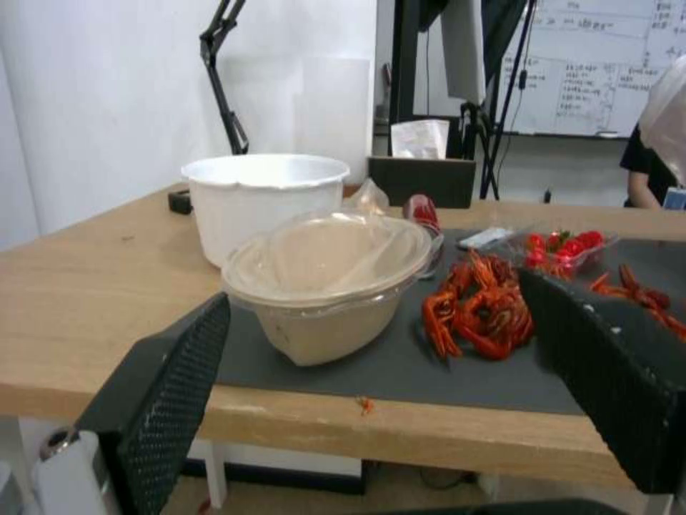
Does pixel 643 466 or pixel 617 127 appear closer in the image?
pixel 643 466

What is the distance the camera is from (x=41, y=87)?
0.881m

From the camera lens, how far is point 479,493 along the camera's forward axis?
1.154 m

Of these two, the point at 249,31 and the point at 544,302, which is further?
the point at 249,31

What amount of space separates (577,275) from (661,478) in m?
0.465

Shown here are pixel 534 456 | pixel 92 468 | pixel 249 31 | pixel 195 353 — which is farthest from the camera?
pixel 249 31

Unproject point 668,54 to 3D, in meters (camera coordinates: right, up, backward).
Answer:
(2.240, 1.063, -2.365)

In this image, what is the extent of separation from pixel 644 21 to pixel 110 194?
3208 millimetres

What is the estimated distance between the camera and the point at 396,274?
268 mm

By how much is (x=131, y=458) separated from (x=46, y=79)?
1.140 m

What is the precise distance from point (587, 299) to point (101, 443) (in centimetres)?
11.5

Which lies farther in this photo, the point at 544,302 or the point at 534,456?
the point at 534,456

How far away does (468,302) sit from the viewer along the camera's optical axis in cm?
33.6

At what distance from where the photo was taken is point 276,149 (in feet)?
2.830

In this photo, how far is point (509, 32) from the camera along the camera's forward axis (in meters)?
1.302

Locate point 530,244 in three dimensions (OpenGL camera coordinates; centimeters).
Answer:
(26.6, 1.6, -48.9)

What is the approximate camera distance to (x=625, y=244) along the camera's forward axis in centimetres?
58.0

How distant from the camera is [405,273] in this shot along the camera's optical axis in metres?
0.273

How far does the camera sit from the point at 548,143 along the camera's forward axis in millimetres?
2760

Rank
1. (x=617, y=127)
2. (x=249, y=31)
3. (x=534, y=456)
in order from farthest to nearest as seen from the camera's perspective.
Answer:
(x=617, y=127)
(x=249, y=31)
(x=534, y=456)

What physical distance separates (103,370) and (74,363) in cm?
3.0

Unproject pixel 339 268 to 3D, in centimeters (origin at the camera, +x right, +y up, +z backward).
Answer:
(-0.3, -0.6, -34.1)

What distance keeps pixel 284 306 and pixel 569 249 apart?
0.409 meters
